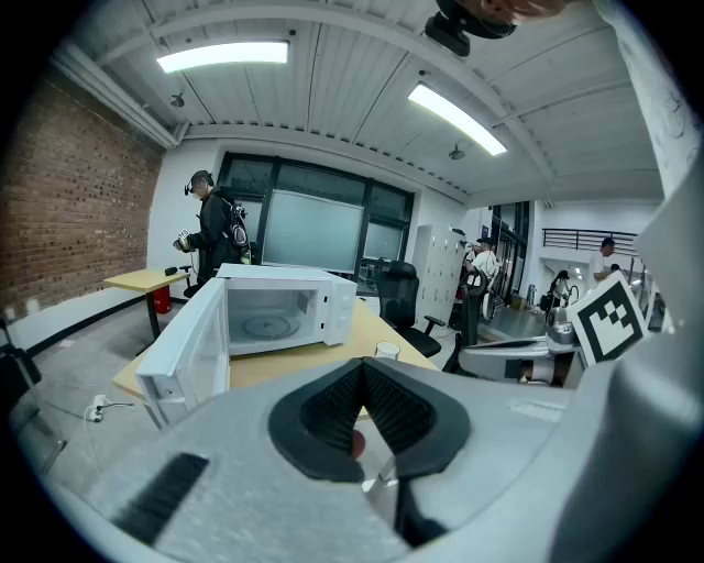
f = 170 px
If I'm looking through this camera, how far away is the surface at (446, 256)? -> ~2.59 m
Given 1 m, is the surface at (342, 244) nearer the camera than that? -> no
Where along the depth axis is the surface at (454, 176), counting from the camera? -> ~2.42 m
Report the depth value at the surface at (465, 156). -> ~1.80 m
Tell me how far into the scene the surface at (408, 219) sits, measured from the camera. -> ~3.05 m
nearer the camera? the surface at (215, 345) or the surface at (348, 261) -> the surface at (215, 345)
Give the 3D distance separating the surface at (215, 345) and the surface at (446, 256). -> ~3.00 m
